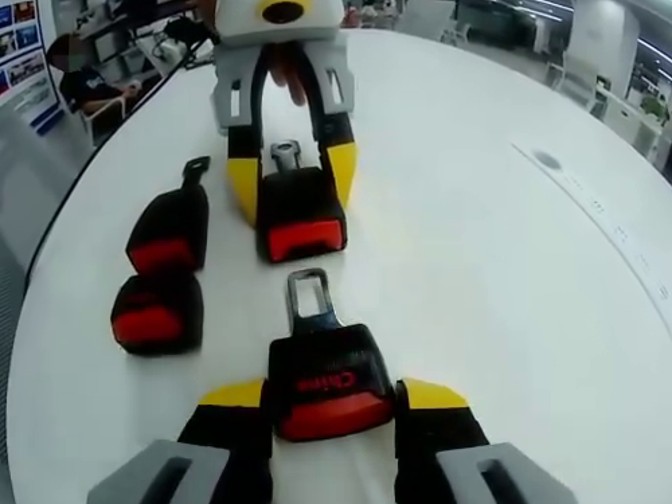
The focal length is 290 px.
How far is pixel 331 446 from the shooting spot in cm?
10.4

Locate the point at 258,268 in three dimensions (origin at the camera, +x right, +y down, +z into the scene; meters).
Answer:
(-0.048, 0.010, 0.172)

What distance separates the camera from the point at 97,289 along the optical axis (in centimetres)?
15.8

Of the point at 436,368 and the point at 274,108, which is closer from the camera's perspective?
the point at 436,368

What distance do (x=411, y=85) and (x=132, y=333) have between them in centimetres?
52.4

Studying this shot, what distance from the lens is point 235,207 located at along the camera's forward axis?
213 mm

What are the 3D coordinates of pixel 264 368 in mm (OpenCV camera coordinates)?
(-35, 57, 129)

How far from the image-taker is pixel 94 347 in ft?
0.417

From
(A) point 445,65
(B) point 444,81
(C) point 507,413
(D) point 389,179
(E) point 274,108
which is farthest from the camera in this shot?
(A) point 445,65

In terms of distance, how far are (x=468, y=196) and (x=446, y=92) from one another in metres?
0.316

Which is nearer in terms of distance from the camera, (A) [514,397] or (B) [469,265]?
(A) [514,397]

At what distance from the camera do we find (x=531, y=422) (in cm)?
10.1

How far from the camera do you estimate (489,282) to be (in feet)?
0.531

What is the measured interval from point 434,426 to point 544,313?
0.131m

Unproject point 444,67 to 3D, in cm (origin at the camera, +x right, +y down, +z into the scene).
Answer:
(26.6, -44.6, 54.8)

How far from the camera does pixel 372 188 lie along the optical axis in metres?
0.225

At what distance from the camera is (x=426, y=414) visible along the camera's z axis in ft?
0.247

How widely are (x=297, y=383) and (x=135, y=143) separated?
0.442 m

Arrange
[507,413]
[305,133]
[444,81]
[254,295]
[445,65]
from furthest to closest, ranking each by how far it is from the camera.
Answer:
1. [445,65]
2. [444,81]
3. [305,133]
4. [254,295]
5. [507,413]

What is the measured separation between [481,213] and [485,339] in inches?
4.39

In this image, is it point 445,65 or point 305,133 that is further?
point 445,65

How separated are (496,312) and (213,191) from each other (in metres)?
0.236

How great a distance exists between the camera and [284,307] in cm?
15.3
